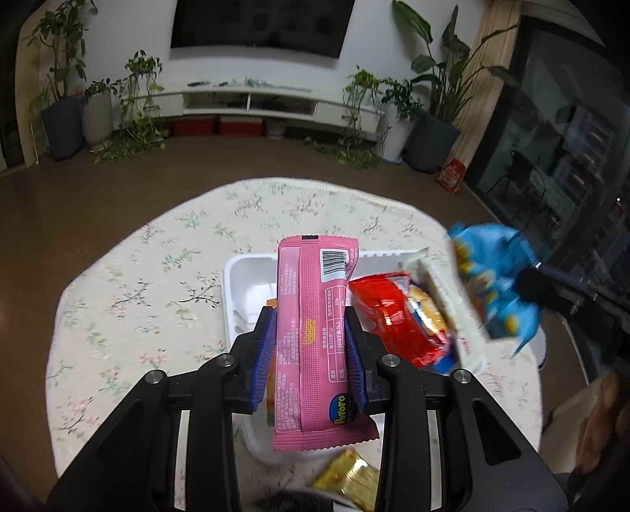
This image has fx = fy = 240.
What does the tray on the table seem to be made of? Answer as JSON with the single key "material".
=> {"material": "plastic"}
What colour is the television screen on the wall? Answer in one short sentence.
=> The television screen is black.
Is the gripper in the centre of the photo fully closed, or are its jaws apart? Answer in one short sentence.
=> Its jaws are apart, with a packet between them.
Camera-to-pink snack packet @ (310,310) range?
=> About 118 mm from the camera.
